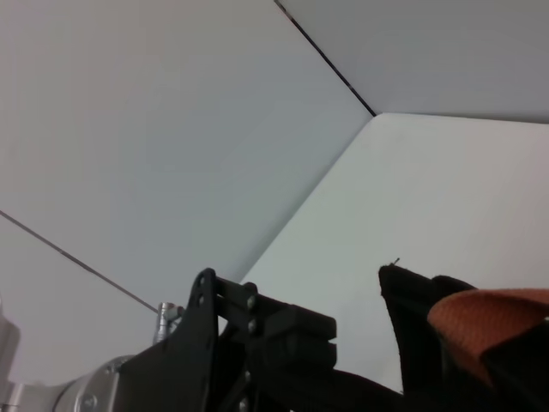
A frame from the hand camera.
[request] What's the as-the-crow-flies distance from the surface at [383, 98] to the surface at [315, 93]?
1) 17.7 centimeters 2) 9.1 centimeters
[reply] 2) 9.1 centimeters
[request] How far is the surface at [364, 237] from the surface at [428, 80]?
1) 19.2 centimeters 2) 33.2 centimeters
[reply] 1) 19.2 centimeters
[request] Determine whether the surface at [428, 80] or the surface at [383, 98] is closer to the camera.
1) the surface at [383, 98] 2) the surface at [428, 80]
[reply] 2) the surface at [428, 80]
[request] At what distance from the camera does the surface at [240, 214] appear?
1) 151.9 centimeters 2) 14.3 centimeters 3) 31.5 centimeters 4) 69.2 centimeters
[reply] 4) 69.2 centimeters
